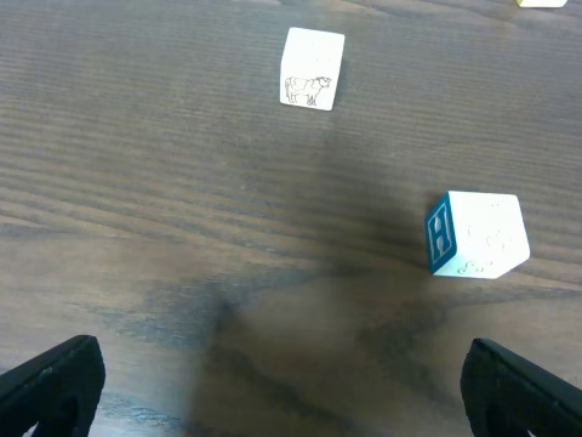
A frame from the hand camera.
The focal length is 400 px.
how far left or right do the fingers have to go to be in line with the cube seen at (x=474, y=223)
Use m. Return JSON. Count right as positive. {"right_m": 0.083}
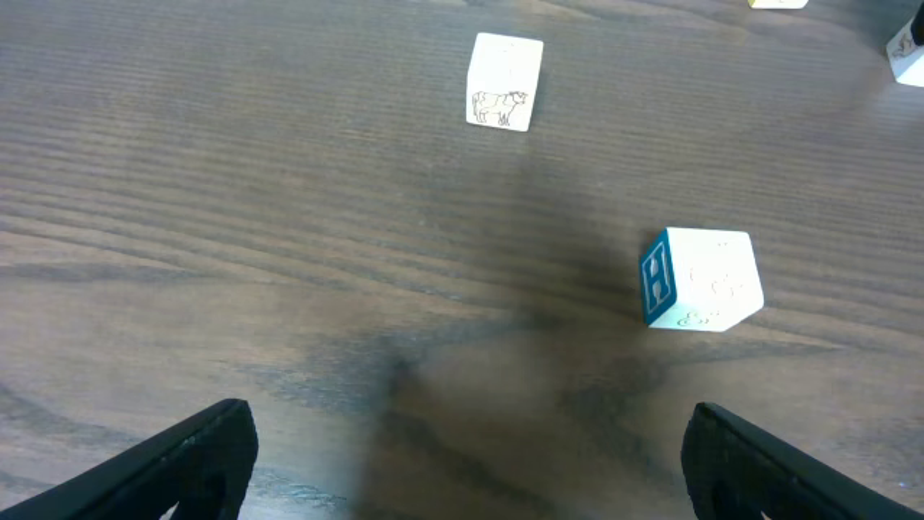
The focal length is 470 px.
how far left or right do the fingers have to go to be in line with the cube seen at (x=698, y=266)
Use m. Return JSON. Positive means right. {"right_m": 0.083}
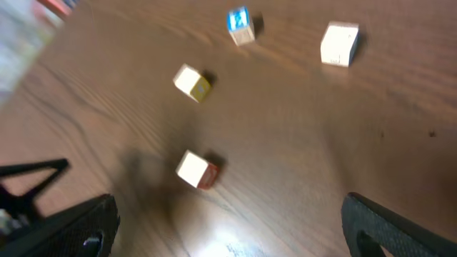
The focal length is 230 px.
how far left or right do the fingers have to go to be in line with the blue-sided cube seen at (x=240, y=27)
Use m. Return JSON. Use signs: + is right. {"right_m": 0.017}
